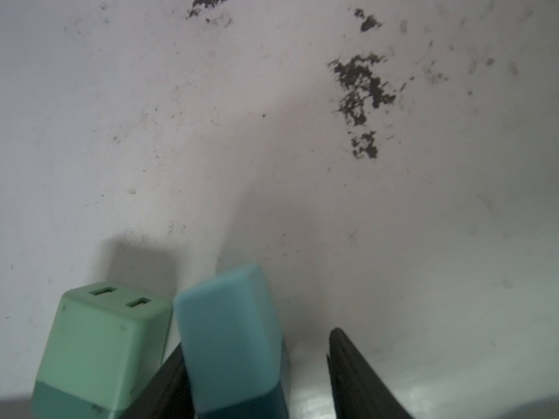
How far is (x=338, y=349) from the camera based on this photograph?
0.085 metres

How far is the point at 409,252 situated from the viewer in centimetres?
10.5

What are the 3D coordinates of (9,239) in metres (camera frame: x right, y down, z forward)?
(-0.149, 0.015, 0.121)

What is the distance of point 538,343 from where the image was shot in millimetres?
100

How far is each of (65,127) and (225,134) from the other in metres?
0.092

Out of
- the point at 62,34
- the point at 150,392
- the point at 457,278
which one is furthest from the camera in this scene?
the point at 62,34

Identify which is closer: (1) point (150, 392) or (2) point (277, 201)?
(1) point (150, 392)

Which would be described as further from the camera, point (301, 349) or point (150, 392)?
point (301, 349)

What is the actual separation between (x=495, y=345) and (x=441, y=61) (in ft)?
0.376

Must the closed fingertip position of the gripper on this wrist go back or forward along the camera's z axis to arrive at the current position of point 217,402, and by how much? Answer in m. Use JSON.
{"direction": "back", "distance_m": 0.028}

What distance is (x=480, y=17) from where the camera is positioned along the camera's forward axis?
0.356 feet

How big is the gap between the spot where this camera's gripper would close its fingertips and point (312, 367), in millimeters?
29

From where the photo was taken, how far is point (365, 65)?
0.366 feet

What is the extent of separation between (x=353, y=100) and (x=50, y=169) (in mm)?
162

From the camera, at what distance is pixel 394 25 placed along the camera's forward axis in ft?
0.365

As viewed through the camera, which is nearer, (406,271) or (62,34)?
(406,271)

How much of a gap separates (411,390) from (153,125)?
16.5 centimetres

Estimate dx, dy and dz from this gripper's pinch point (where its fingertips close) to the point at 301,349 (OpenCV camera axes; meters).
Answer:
(0.016, 0.009, 0.012)

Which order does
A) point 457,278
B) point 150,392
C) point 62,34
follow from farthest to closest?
point 62,34 → point 457,278 → point 150,392

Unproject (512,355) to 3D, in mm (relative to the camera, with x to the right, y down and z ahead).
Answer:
(92, 55, 100)

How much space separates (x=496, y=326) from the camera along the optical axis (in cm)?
10.1

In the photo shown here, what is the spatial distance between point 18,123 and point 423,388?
24.0 cm

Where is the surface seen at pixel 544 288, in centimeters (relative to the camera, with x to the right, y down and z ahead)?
(10.5, 2.9, 10.1)

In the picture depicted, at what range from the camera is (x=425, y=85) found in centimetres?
10.9

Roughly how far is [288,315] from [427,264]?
0.063 metres

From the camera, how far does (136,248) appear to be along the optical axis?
11.5 cm

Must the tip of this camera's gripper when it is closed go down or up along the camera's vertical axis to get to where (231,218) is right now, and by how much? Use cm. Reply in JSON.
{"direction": "up", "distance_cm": 4.5}
